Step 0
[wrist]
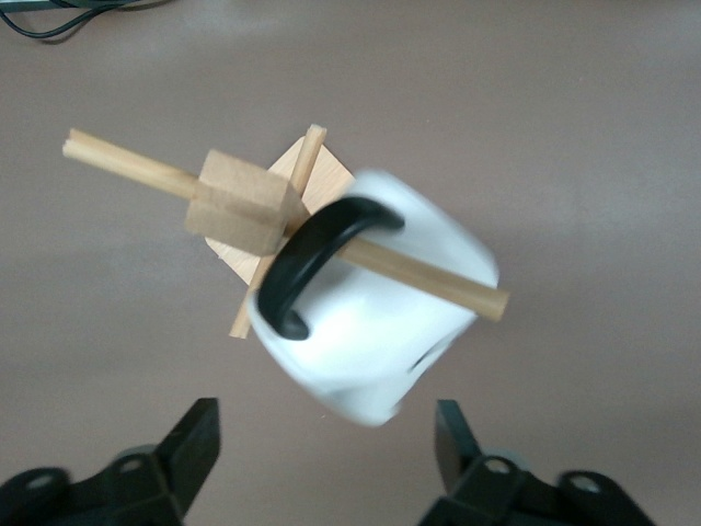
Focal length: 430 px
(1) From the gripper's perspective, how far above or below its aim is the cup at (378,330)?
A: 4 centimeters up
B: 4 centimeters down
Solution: A
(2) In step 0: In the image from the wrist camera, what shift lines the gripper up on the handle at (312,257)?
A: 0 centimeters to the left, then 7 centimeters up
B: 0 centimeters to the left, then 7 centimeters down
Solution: A
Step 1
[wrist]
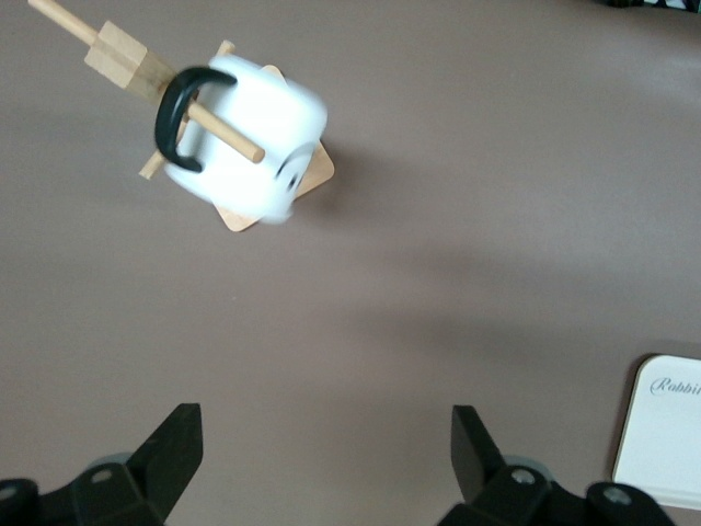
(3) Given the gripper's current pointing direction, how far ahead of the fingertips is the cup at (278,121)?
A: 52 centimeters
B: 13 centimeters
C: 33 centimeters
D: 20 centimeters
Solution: B
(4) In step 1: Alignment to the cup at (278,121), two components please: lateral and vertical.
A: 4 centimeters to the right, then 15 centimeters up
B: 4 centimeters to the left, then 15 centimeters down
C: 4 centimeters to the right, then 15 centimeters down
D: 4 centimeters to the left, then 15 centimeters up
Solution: D
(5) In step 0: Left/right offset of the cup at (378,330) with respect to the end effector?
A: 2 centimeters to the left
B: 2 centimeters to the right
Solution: B
